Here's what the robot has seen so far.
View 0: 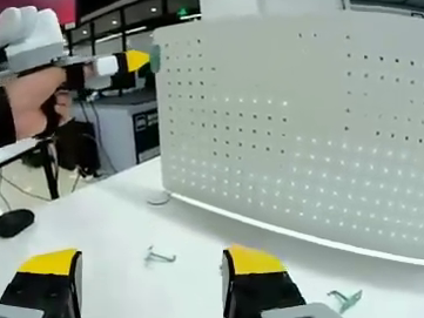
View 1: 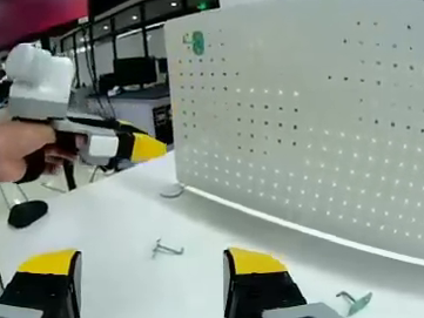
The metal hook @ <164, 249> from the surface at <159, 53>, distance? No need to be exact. around 439 cm
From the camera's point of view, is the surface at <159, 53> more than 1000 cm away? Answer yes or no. no
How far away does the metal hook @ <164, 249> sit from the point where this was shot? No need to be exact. around 38 cm
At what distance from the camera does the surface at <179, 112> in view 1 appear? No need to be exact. around 51 cm
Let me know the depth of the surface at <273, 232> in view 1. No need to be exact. around 42 cm
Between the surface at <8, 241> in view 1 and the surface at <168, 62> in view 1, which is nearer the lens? the surface at <8, 241> in view 1
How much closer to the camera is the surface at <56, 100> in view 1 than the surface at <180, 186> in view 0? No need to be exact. 35 cm
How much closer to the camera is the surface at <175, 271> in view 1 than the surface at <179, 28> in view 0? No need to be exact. 9 cm
